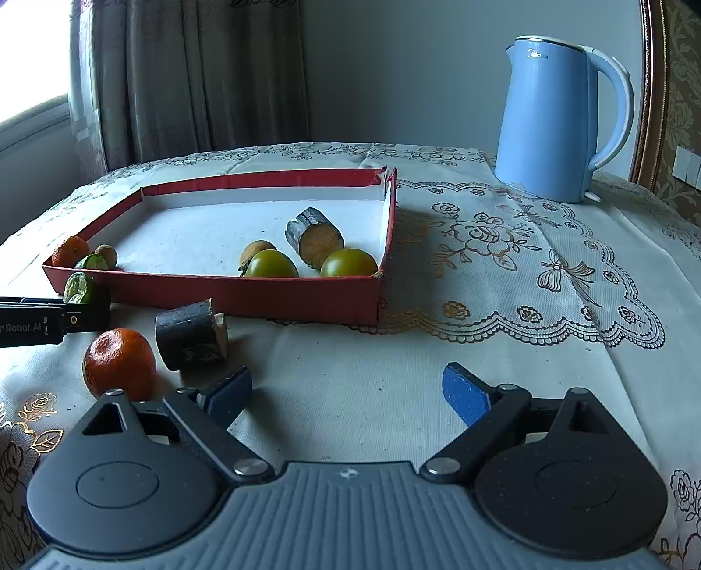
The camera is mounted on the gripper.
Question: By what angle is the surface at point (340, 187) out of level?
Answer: roughly 71 deg

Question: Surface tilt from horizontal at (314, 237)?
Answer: roughly 76 deg

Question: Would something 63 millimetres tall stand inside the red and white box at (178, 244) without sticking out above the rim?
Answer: no

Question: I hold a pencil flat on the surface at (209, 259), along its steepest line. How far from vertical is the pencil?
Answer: roughly 89 deg

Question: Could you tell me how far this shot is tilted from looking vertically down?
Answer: roughly 54 deg

